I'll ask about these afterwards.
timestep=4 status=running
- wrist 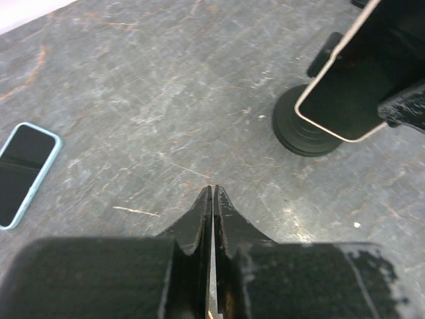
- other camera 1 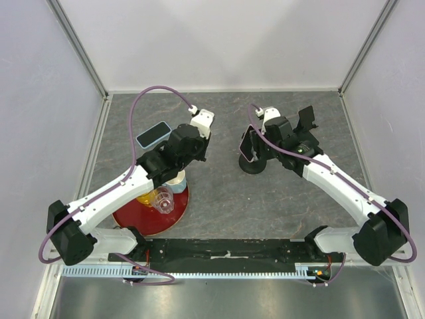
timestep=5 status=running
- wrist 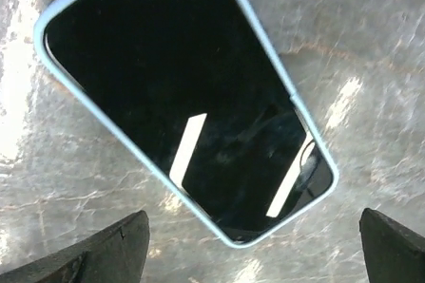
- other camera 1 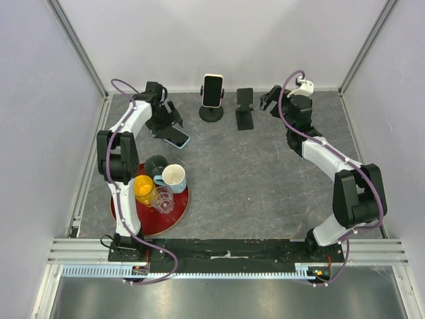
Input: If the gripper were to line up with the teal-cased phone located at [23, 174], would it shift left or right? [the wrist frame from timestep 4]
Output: left
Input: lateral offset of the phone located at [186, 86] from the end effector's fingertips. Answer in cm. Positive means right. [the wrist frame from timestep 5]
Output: -2.8
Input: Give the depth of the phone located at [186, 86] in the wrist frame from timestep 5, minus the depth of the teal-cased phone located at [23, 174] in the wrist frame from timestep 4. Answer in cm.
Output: -22.6
